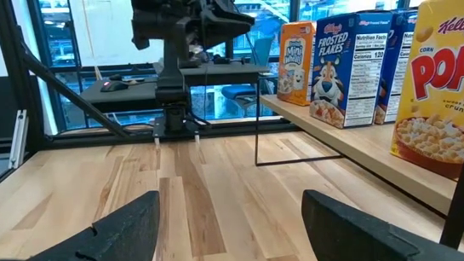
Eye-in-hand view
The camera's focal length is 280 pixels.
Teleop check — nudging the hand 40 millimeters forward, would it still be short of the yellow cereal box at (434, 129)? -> Yes.
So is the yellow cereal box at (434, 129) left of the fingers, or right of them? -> Right.
